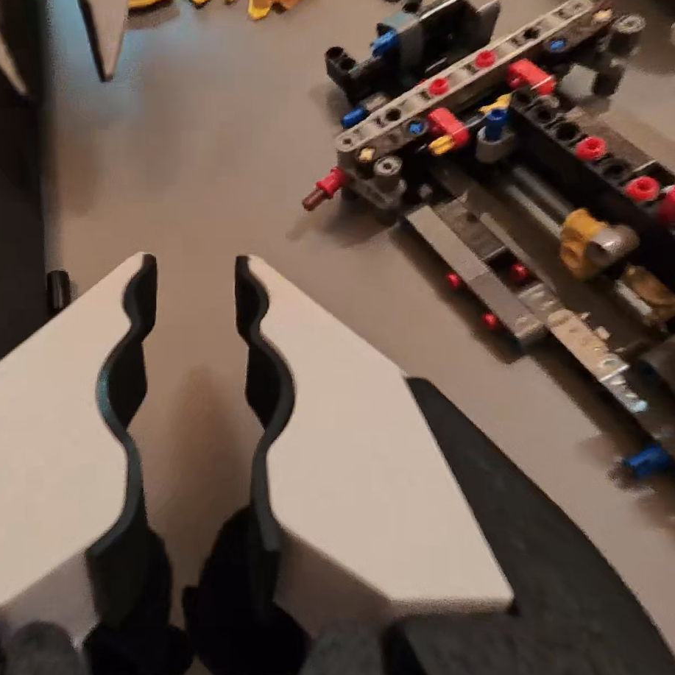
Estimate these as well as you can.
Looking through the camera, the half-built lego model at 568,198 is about 18.0 centimeters away.
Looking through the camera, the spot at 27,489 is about 6.9 centimeters away.
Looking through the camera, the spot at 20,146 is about 21.0 centimeters away.
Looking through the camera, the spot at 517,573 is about 7.3 centimeters away.
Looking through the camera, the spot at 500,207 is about 19.1 centimeters away.
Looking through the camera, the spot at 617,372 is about 16.8 centimeters away.
